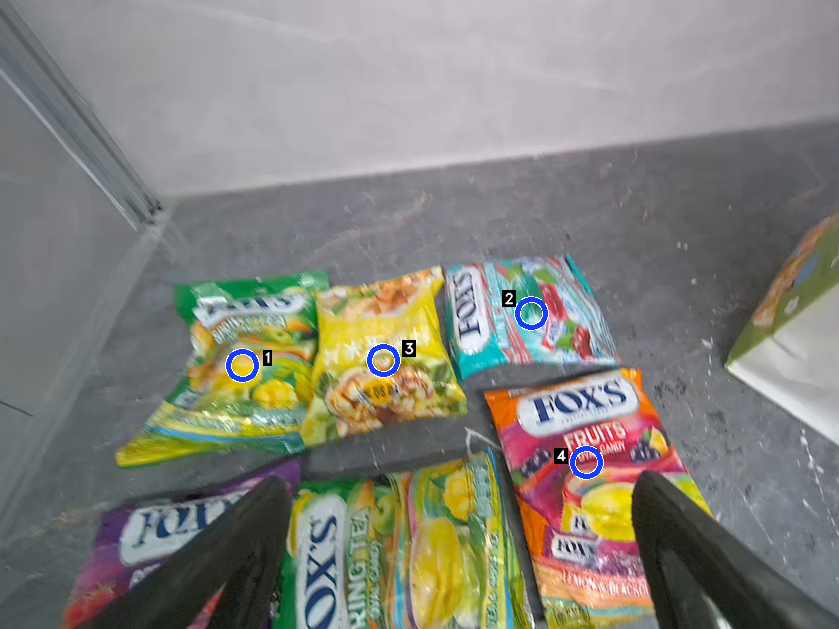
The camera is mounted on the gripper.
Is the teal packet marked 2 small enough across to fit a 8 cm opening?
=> no
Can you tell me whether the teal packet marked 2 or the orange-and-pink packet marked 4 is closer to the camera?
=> The orange-and-pink packet, by the look of it.
